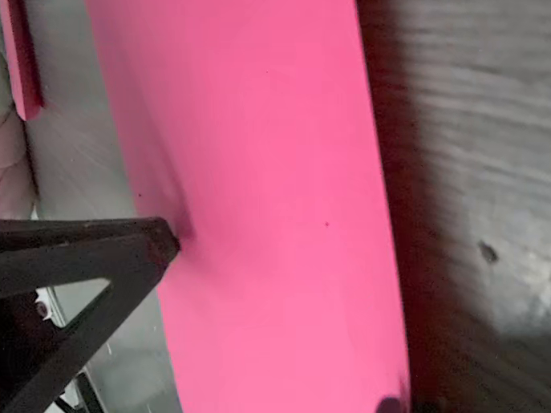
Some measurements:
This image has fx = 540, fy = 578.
I want to know how far the point at (516, 377) is from the camera. I need it in metres.
Answer: Maybe 0.084 m.
How far away does the point at (526, 108) sit from the point where this was shot? I need it in metres.
Answer: Depth: 0.066 m.
Camera-to-point at (431, 318) range? I need it in metres.
Answer: I'd say 0.100 m.
From the camera, how far is the point at (369, 387)? I need it in metres.
Answer: Approximately 0.120 m.
From where this photo was taken, how far away is the point at (193, 13)? I need it in metres.
Answer: Estimated at 0.141 m.
